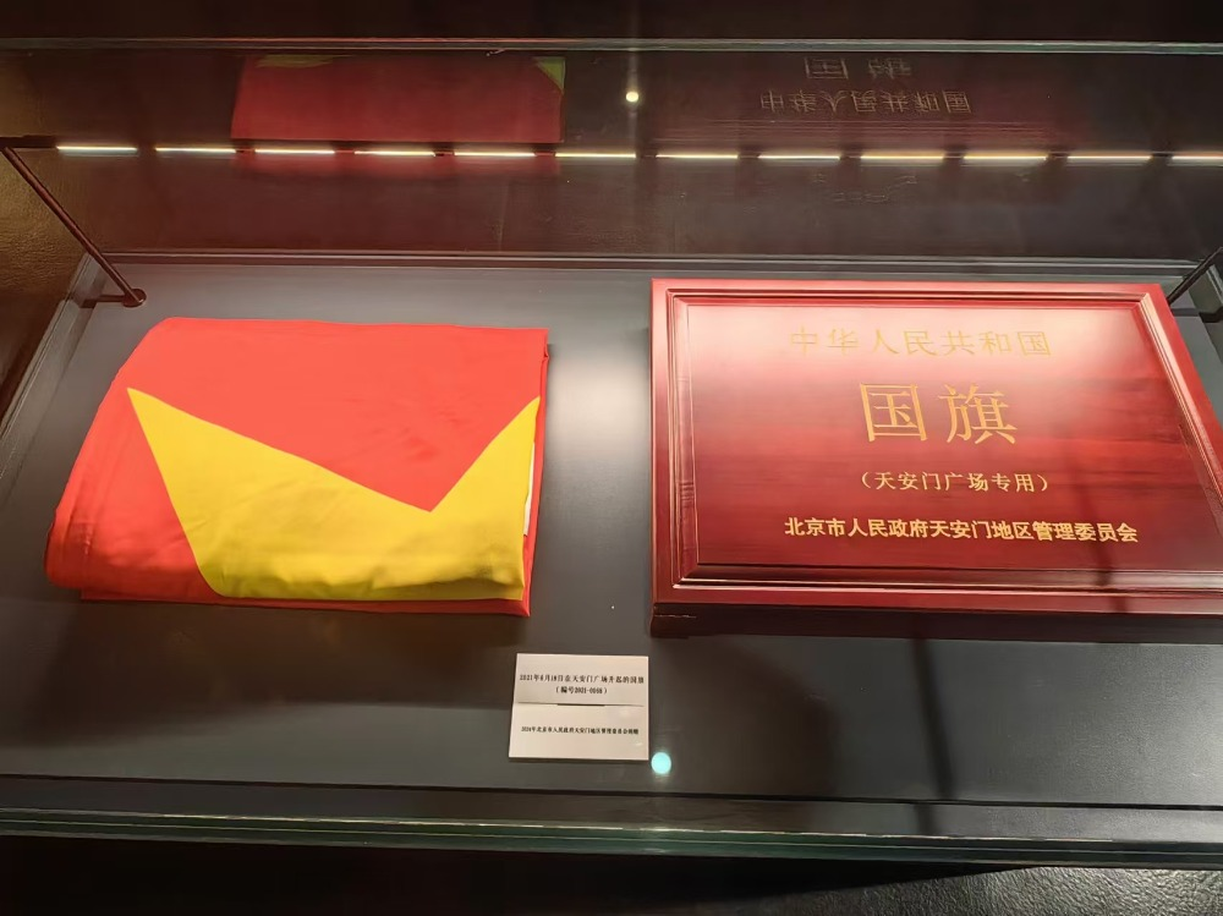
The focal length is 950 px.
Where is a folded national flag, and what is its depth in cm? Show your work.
Pixel: (311, 469)
Endpoints: (65, 491), (542, 450)
Span in the image = sqrt((542 - 65)^2 + (491 - 450)^2) = 479 px
Actual span: about 45.0 cm
Distance = focal length * actual span / span in the image = 950 * 45.0 / 479 = 89.2 cm
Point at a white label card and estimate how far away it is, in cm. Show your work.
Pixel: (581, 708)
Endpoints: (513, 709), (648, 706)
Span in the image = sqrt((648 - 513)^2 + (709 - 706)^2) = 135 px
Actual span: about 12.0 cm
Distance = focal length * actual span / span in the image = 950 * 12.0 / 135 = 84.4 cm
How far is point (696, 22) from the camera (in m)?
1.10
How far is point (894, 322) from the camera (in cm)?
98.3
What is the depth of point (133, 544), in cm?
86.1
